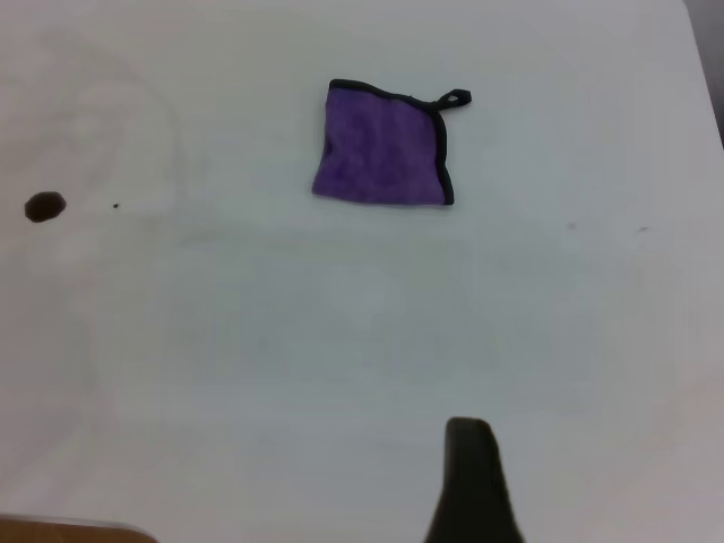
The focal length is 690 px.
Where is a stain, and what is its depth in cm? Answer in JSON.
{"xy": [43, 206], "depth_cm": 55.6}
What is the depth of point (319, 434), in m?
0.473
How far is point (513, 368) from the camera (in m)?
0.503
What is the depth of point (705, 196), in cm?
58.5
